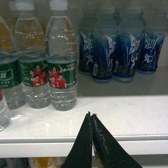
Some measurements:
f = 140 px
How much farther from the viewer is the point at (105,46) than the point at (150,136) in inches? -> 5.2 inches
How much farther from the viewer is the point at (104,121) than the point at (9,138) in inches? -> 1.9 inches
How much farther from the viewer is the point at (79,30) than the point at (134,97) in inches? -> 2.4 inches
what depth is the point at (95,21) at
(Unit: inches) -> 16.5 inches
